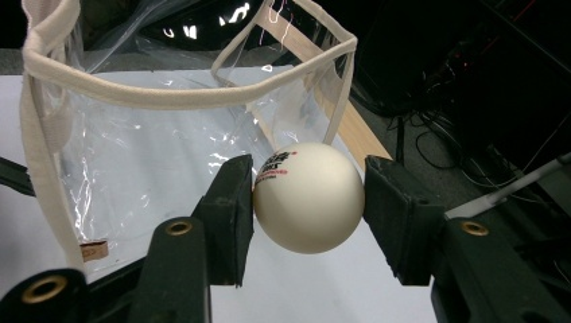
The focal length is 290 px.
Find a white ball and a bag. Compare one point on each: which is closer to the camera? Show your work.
White ball: pixel (307, 189), depth ≈ 7.8 cm
Bag: pixel (243, 94), depth ≈ 14.6 cm
Compare the depths: 7.8 < 14.6
Answer: white ball
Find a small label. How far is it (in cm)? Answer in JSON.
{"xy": [93, 249], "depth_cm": 22.8}
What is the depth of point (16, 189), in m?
0.203
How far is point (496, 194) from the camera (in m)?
1.424
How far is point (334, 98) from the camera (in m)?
0.267
